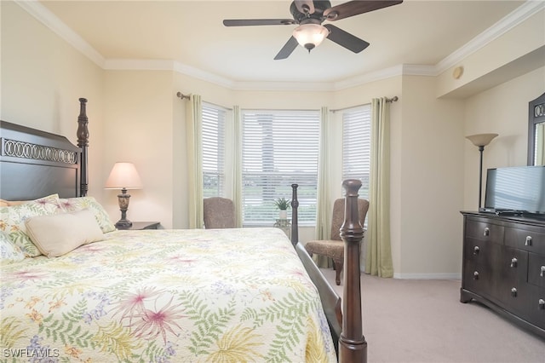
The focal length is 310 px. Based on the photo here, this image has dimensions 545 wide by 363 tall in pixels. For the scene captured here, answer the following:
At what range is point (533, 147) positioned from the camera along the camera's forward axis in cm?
298

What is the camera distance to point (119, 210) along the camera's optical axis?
3873mm

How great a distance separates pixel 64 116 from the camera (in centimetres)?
317

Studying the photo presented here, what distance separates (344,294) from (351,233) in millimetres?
252

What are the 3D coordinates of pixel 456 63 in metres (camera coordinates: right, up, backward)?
(2.17, 1.39, -3.68)

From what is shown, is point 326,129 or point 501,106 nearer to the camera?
point 501,106

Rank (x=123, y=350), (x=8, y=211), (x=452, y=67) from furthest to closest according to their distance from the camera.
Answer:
(x=452, y=67) → (x=8, y=211) → (x=123, y=350)

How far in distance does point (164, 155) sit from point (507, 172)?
147 inches

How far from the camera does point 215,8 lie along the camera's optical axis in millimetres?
2797

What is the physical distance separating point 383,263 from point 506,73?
2.56m

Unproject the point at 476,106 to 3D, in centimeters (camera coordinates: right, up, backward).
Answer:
(256, 95, -392)

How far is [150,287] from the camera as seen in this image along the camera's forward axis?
1.25 m

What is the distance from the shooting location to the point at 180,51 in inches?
145

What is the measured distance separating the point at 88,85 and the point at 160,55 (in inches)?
35.1

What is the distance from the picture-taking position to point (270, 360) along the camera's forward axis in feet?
3.76

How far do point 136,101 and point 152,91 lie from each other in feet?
0.76

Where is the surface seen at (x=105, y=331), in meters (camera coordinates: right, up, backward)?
(-0.60, -0.54, -1.12)

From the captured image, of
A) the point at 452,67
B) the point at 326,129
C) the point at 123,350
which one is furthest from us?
the point at 326,129

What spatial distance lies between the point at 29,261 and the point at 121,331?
101 cm

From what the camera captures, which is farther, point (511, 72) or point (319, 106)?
point (319, 106)

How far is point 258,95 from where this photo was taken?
15.7ft

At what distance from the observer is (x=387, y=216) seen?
13.7 ft
